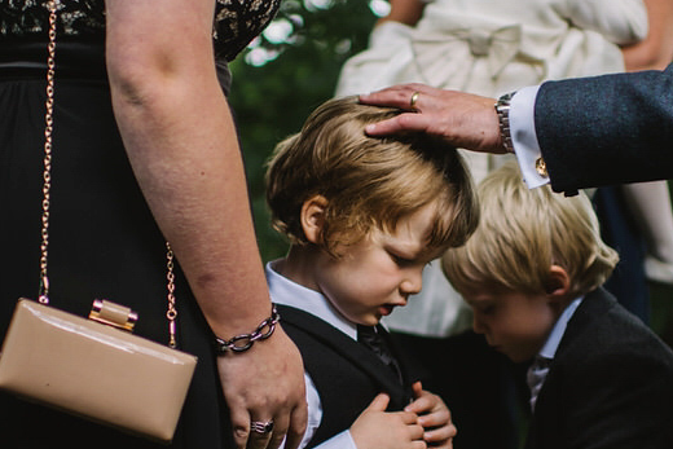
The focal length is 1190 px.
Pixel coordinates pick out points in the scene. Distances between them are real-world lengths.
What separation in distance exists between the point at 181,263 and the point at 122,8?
1.04ft

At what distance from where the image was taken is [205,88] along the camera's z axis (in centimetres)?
144

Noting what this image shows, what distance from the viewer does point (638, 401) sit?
215cm

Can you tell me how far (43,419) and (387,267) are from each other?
2.15 ft

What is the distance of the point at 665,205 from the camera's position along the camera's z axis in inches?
116

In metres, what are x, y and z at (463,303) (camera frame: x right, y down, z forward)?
(0.29, 0.18, 2.66)

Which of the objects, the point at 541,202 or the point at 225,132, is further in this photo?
the point at 541,202

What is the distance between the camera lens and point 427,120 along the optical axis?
1781 millimetres

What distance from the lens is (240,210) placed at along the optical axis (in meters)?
1.48

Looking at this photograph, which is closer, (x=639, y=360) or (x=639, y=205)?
(x=639, y=360)

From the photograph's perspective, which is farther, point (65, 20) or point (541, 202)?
point (541, 202)

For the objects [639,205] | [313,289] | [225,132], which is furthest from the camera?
[639,205]

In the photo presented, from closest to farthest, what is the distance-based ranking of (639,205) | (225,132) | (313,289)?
(225,132), (313,289), (639,205)

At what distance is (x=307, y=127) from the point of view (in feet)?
6.51

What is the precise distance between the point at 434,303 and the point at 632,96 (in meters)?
1.12

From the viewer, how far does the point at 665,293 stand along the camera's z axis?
189 inches

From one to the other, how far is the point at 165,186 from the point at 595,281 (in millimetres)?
1145

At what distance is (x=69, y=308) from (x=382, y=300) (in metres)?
0.61

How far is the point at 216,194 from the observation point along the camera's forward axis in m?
1.45

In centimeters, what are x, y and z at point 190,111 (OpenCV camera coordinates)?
(-17, -13, 142)

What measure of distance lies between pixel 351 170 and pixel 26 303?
2.19 ft

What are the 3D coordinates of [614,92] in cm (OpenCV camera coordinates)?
(38, -18, 162)

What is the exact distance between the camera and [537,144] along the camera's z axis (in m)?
1.66
